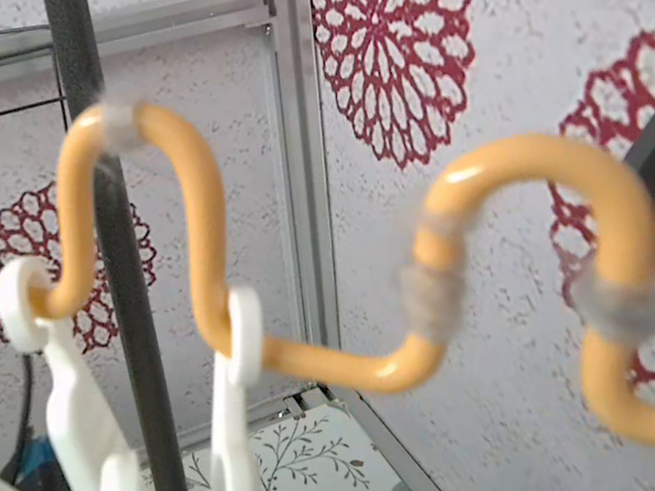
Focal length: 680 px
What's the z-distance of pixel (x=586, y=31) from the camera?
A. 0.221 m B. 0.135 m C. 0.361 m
C.
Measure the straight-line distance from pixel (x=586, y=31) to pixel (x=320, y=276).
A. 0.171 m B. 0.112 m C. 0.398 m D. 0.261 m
C.
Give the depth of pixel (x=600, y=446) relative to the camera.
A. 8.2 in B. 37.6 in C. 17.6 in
C.
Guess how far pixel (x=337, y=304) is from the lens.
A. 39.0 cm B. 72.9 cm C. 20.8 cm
B.
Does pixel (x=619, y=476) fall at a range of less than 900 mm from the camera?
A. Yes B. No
A.
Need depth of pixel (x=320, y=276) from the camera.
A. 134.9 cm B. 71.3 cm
B.
